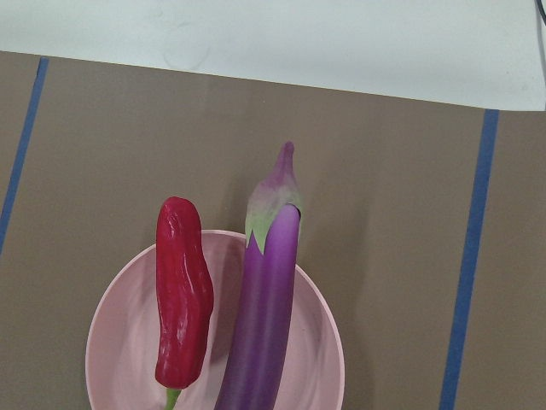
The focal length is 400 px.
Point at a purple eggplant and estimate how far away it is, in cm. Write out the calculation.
Position in the image: (252, 375)
Endpoints: (243, 274), (293, 282)
Size in pixels = √((293 − 243)² + (282 − 274)²) = 51 px
Real size ≈ 3.4 cm
Depth = focal length × real size ÷ size in pixels = 400 × 3.4 ÷ 51 = 26.7 cm
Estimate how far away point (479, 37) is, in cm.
39.7
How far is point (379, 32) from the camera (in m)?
0.418
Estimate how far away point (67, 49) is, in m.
0.490
